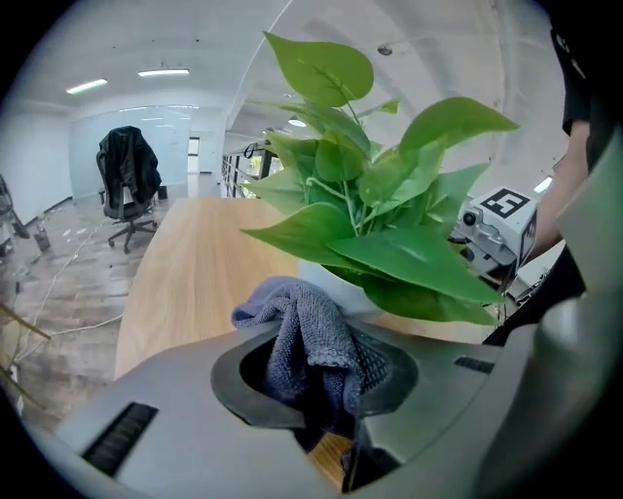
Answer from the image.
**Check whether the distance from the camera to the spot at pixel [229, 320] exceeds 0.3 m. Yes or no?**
no

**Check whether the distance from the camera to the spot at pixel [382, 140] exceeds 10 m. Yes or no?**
no

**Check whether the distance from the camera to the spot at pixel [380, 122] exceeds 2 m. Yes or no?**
yes

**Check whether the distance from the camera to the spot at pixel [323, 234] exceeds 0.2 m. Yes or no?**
no

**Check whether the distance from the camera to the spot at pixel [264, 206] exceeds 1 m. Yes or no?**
no

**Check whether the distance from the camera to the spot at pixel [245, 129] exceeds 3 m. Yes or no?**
yes

